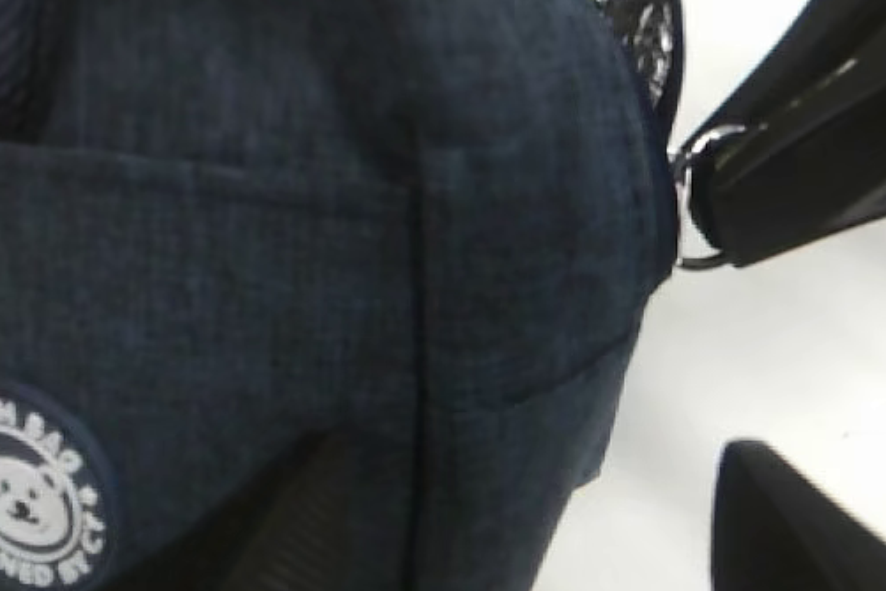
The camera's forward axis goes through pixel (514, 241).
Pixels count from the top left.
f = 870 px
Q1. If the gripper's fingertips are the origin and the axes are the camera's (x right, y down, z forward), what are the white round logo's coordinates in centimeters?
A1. (-7.4, 0.0, 0.7)

